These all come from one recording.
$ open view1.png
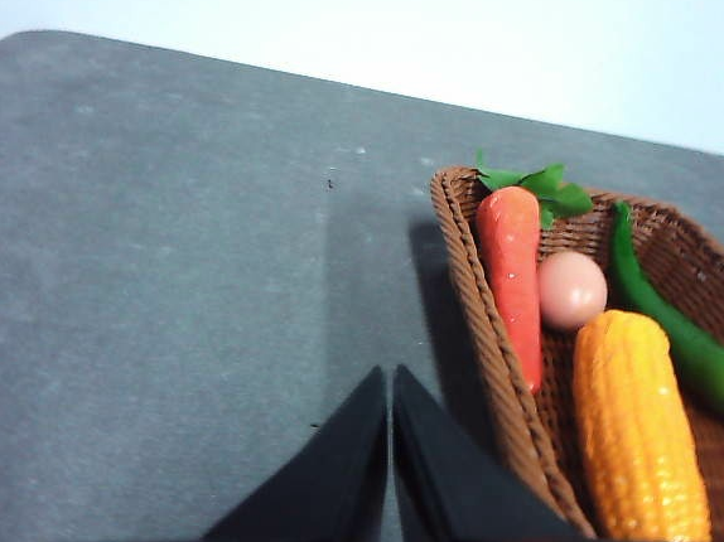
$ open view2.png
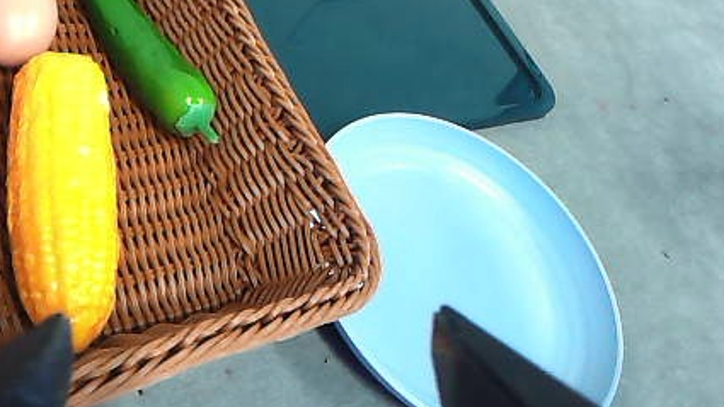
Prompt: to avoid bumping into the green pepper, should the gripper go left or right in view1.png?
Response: Left

